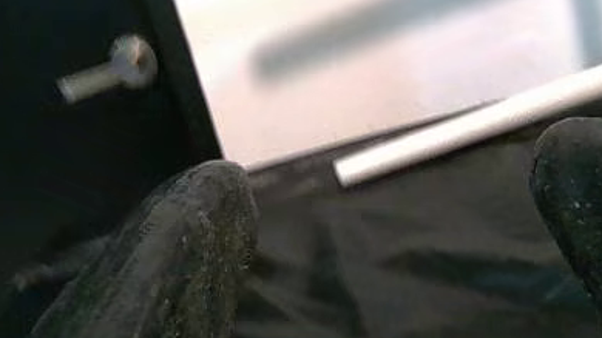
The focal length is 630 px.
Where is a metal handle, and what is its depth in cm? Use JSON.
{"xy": [108, 70], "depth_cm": 79.9}
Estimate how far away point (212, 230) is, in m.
0.08
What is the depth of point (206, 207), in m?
0.08
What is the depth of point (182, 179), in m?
0.09
